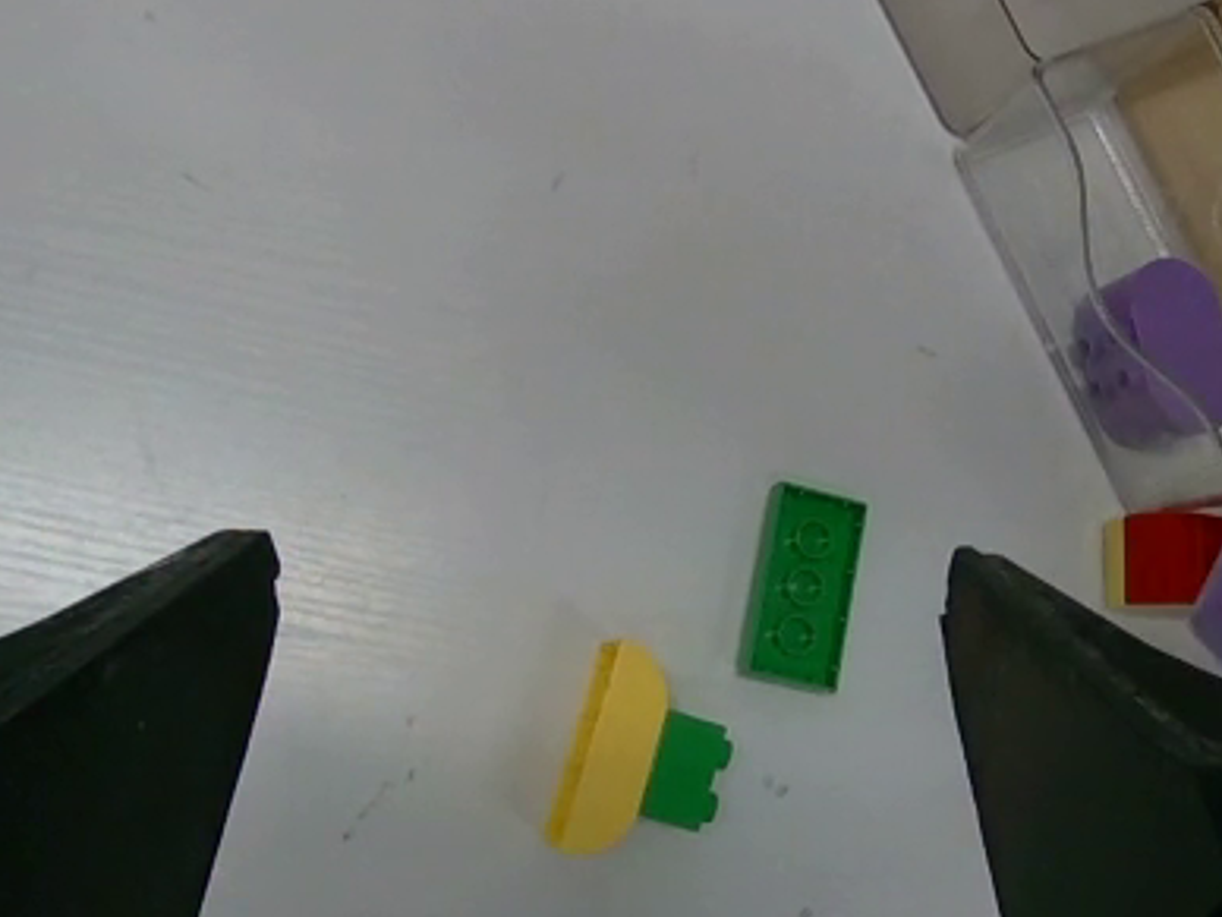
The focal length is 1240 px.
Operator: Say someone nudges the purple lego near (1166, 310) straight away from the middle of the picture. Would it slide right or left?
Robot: right
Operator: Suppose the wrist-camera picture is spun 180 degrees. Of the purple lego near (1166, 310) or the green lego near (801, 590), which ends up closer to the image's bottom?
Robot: the purple lego
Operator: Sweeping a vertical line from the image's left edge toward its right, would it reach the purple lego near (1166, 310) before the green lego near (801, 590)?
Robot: no
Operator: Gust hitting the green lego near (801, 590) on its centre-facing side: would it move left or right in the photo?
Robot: right
